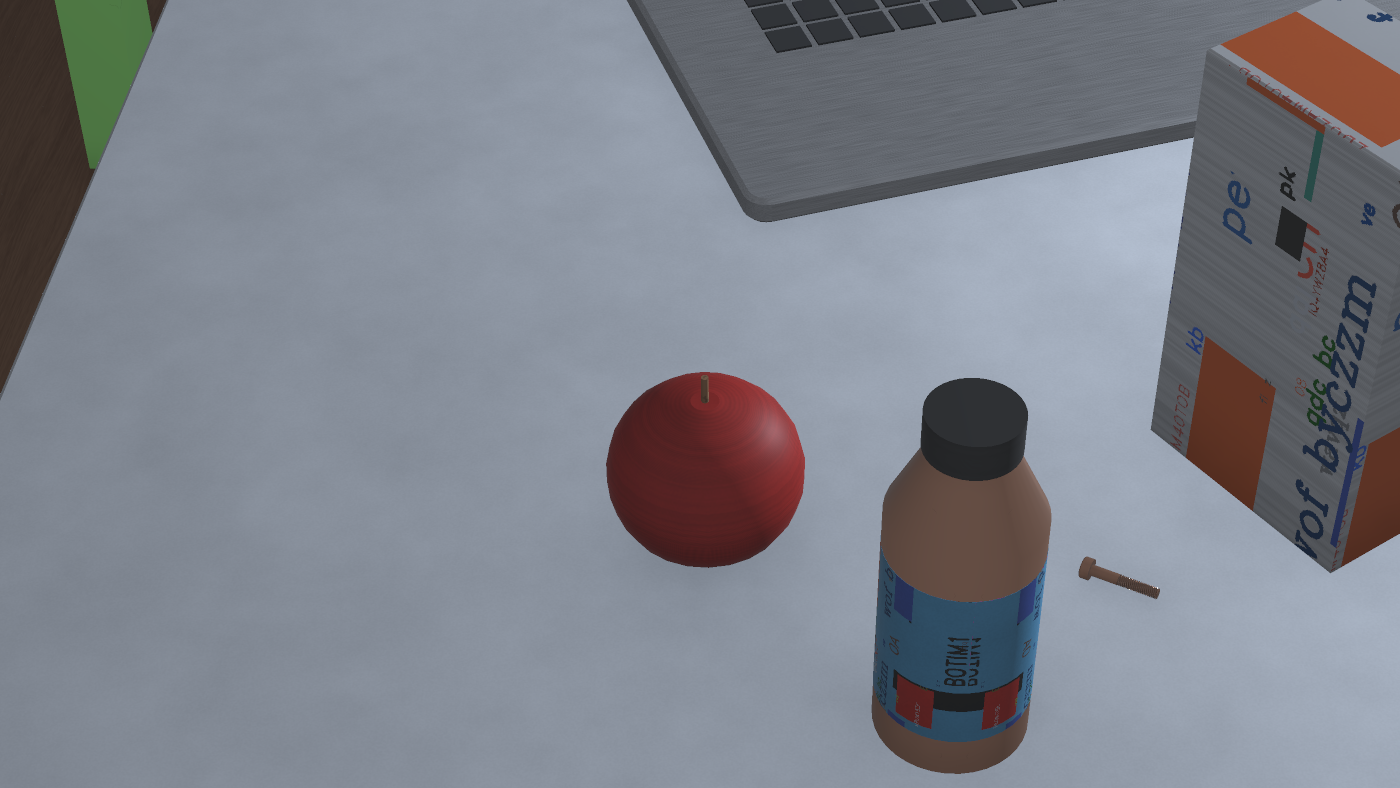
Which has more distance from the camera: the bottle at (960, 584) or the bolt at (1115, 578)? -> the bolt
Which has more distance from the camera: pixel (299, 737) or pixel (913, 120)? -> pixel (913, 120)
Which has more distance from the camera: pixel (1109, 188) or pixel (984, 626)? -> pixel (1109, 188)
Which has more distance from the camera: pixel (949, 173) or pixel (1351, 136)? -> pixel (949, 173)
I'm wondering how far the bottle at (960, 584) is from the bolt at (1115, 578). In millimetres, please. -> 128 millimeters
